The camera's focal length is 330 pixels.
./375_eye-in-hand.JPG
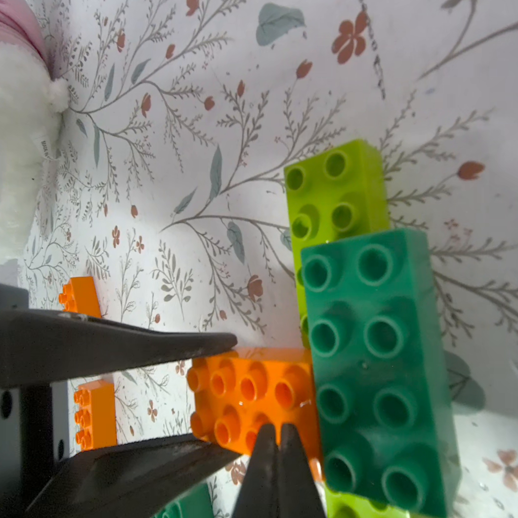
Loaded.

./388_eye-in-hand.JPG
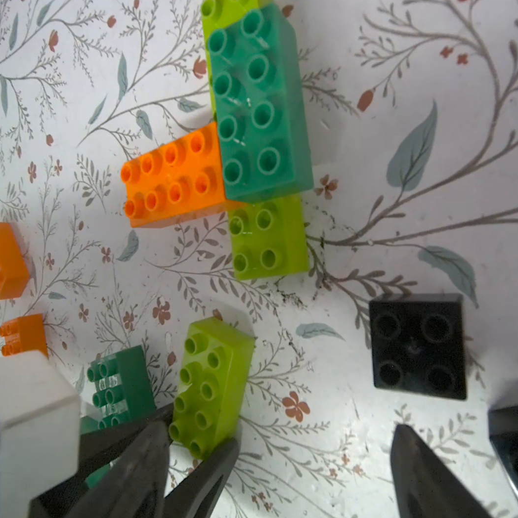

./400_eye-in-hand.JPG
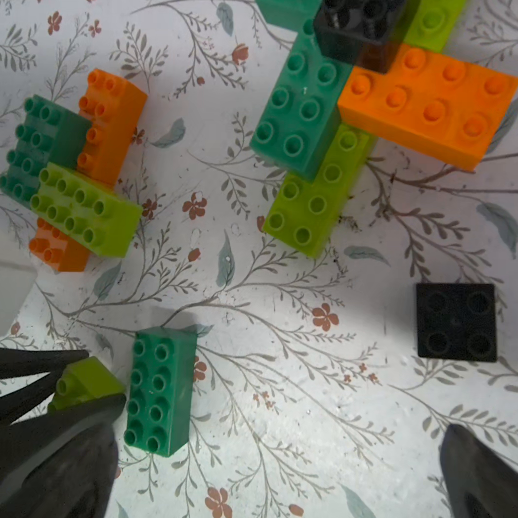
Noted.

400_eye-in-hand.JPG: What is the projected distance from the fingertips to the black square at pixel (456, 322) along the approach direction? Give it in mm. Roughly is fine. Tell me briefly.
56 millimeters forward.
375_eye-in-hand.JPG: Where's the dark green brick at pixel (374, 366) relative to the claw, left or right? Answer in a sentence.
For the dark green brick at pixel (374, 366), it's right.
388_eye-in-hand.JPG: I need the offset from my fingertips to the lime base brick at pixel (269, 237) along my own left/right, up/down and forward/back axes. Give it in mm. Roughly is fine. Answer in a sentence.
It needs 6 millimeters left, 28 millimeters up and 74 millimeters forward.
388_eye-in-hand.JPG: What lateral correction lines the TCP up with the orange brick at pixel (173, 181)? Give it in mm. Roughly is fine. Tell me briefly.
Probably 50 millimeters left.
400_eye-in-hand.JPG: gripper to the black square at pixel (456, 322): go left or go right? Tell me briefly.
Right for the black square at pixel (456, 322).
